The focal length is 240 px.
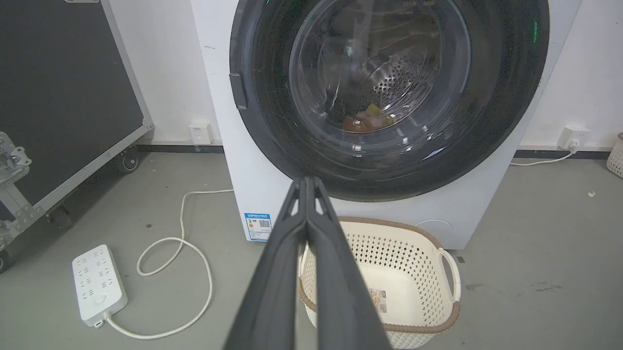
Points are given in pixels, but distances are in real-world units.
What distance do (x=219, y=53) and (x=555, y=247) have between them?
1030 mm

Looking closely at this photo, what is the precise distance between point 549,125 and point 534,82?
94.4 centimetres

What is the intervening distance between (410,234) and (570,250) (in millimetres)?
547

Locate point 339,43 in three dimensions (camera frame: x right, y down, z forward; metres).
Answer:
(0.051, -0.225, 0.420)

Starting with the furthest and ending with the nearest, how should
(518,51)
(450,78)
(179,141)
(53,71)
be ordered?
(179,141) > (53,71) > (450,78) > (518,51)

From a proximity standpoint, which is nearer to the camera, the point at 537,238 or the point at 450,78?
the point at 450,78

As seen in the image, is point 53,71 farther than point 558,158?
No

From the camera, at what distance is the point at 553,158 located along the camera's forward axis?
1.050 meters

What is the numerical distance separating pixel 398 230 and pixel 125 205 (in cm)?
99.0

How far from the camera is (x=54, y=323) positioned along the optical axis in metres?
0.538

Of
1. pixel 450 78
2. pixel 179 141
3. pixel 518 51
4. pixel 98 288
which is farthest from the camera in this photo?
pixel 179 141

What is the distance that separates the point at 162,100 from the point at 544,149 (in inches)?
69.64

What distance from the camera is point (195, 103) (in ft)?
3.542

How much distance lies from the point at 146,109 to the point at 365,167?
3.681 feet

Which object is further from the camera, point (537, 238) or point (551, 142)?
point (551, 142)

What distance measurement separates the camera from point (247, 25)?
36.5cm

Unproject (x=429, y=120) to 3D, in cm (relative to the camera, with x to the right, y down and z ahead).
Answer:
(23.7, -9.6, 47.2)

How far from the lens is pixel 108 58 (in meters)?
0.880

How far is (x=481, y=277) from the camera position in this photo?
0.613 metres

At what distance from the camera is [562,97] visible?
0.918 metres

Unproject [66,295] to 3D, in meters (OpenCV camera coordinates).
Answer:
(-0.662, 0.344, 0.599)

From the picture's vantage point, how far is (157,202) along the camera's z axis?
907 mm

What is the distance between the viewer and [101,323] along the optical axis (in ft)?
1.773
